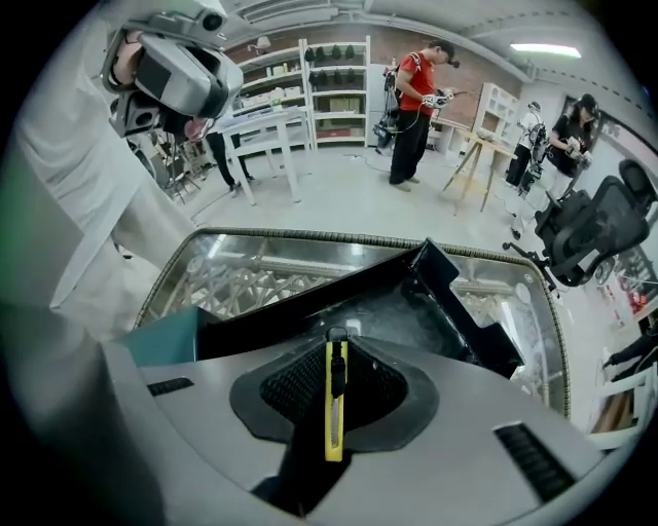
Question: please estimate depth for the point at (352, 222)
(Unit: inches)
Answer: approx. 47.4 in

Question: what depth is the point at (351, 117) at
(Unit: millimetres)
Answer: approx. 2167 mm

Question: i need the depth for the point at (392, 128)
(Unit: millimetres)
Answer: approx. 1153 mm

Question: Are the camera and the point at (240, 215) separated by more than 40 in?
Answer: yes

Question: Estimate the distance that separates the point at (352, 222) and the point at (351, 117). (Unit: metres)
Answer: approx. 2.461 m

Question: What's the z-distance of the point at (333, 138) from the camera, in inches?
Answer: approx. 96.4 in

